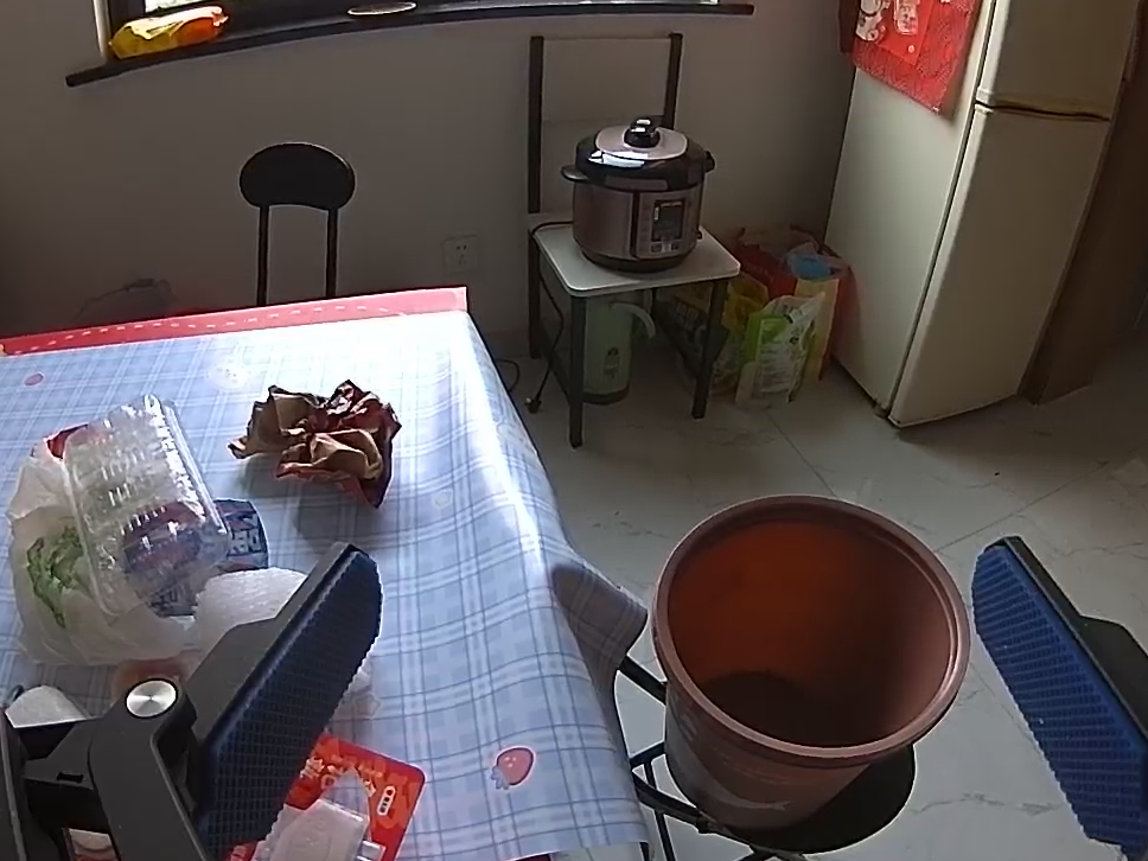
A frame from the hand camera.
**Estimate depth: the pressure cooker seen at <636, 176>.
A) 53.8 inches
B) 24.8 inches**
A)

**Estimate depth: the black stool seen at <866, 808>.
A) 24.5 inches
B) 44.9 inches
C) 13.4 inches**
A)

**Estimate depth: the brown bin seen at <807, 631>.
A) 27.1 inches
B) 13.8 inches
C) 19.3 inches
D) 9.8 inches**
A)

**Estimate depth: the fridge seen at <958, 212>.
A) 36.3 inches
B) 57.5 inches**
B)

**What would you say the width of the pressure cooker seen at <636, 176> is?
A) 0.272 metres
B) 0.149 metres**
A)

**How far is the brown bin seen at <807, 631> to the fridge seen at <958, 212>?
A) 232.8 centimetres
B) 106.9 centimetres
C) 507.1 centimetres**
B)

